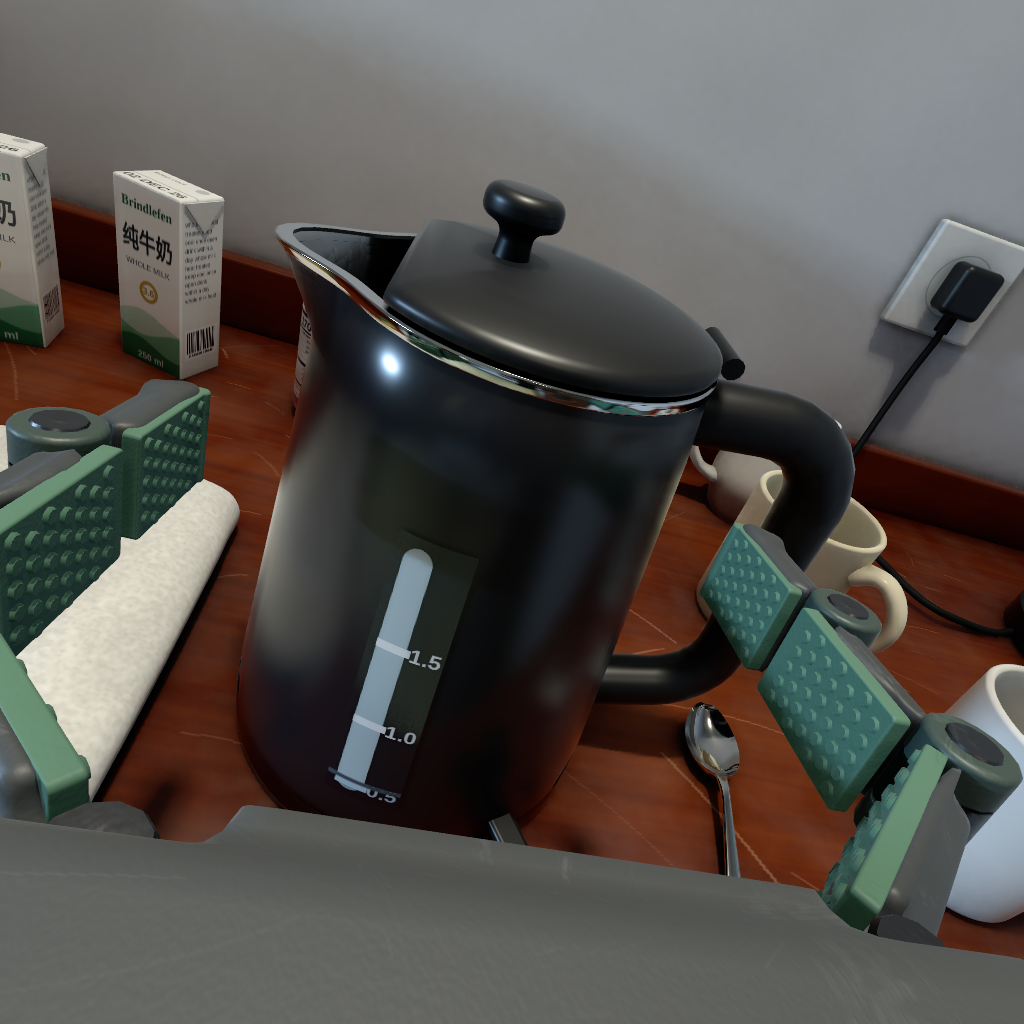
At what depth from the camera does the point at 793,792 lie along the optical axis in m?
0.331

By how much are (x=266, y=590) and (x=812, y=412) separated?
0.199m

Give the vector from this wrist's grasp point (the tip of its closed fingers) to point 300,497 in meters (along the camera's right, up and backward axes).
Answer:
(-0.058, 0.001, -0.031)

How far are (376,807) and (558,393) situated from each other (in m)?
0.163

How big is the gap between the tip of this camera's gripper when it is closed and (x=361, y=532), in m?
0.037

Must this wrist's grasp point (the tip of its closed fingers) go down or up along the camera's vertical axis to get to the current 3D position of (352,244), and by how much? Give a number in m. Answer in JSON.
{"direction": "up", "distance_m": 0.083}

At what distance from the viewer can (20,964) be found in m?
0.033

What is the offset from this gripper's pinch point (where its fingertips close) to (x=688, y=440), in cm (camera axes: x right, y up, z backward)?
(6.1, 1.8, -1.9)

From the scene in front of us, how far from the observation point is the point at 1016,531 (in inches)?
26.02

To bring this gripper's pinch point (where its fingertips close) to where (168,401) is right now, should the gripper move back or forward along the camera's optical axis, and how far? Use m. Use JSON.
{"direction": "back", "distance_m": 0.031}

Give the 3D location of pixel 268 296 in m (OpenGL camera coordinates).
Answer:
(-0.204, 0.181, -0.538)

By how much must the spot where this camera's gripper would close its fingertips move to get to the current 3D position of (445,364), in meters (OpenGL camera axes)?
(-0.007, 0.033, 0.015)

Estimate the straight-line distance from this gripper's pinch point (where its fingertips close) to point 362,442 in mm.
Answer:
36

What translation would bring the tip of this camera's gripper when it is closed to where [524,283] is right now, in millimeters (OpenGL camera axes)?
(12, 59, -4)

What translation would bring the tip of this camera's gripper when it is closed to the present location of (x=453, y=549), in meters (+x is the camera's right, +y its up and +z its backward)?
(-0.007, -0.013, -0.005)

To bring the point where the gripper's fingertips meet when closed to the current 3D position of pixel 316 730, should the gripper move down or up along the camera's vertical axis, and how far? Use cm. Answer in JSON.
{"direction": "down", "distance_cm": 7.8}

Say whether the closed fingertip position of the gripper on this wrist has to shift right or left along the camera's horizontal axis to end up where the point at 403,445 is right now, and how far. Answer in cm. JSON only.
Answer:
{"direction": "left", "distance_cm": 1.9}

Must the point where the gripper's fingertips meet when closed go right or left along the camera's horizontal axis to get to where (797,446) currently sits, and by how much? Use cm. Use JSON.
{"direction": "right", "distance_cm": 10.5}

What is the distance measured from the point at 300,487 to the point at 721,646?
7.31 inches

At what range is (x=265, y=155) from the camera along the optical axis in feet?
1.625
